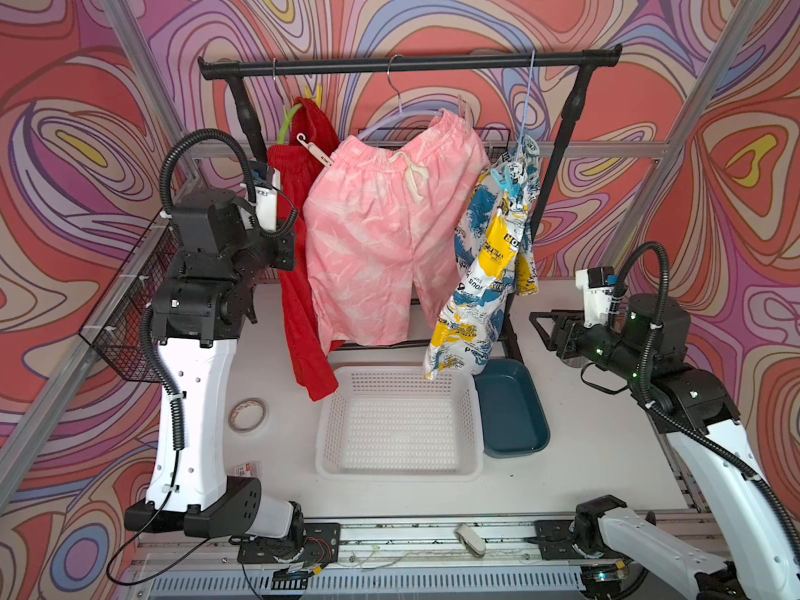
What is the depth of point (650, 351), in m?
0.455
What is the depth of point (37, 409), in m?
0.540
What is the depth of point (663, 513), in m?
0.712
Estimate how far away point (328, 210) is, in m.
0.635
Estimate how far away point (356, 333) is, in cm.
88.5
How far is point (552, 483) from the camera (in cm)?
82.4
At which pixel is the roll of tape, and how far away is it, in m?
(250, 416), 0.924 m
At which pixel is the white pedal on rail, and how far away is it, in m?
(462, 533), 0.745 m
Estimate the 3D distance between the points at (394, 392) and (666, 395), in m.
0.608
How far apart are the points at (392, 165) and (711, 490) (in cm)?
65.0
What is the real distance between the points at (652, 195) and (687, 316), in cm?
71.6
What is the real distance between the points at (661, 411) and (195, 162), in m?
1.077
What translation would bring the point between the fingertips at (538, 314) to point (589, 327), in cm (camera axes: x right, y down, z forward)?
4.3, 2.1, -9.9
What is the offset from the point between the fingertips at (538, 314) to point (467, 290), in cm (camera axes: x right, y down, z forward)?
-13.5, -4.0, -4.2
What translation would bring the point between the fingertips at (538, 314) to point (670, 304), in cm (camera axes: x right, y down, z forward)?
9.8, -1.2, -19.5
